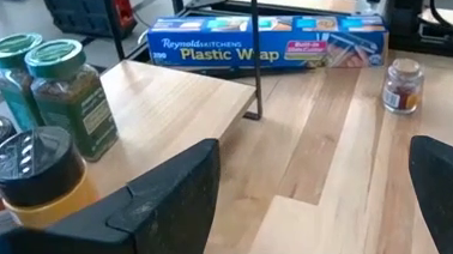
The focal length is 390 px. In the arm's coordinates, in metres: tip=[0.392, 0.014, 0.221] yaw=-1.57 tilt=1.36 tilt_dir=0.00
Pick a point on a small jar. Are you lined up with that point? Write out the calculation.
Small jar: pixel (403, 88)
Where the gripper would land if lowered straight down: below the picture
Error right in the picture ≈ 0.137 m
Error up in the picture ≈ 0.309 m
Picture right, in the arm's axes = (cos(yaw), sin(yaw)) = (cos(-1.57), sin(-1.57)) = (0.001, -1.000)
Picture up, in the arm's axes = (-sin(yaw), cos(yaw)) = (1.000, 0.001)
Move = error right × picture right + error up × picture up = 0.137 × (0.001, -1.000) + 0.309 × (1.000, 0.001) = (0.309, -0.137) m
Goal = tip + move = (0.392, 0.014) + (0.309, -0.137) = (0.701, -0.123) m
Distance to move = √(0.309² + (-0.137)²) = 0.338 m
Lined up (within 0.02 m)? 0.338 ≥ 0.02, so no
